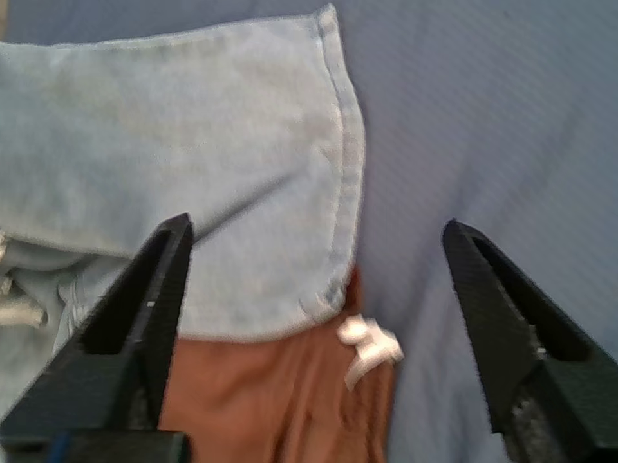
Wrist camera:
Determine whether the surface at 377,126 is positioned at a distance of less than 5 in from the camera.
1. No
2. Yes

1

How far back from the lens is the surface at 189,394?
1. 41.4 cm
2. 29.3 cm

2

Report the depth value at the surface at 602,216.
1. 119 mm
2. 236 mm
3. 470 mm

2

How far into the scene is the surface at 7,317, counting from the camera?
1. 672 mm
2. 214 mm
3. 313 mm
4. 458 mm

3

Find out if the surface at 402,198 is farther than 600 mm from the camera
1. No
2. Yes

1

